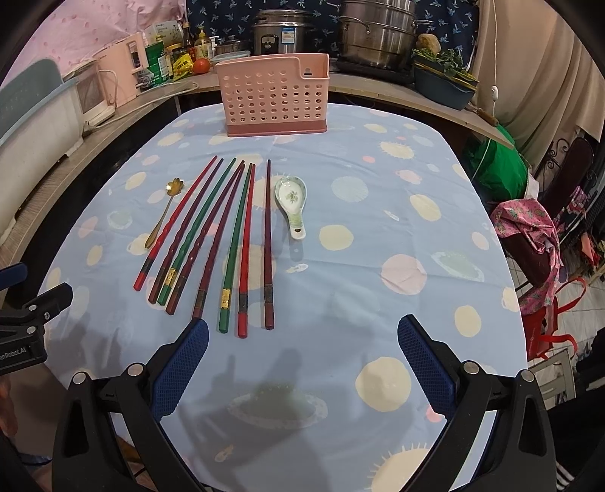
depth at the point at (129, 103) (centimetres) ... 45.5
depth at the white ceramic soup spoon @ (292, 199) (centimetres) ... 27.2
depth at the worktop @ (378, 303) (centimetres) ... 19.8
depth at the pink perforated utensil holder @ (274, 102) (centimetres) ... 33.3
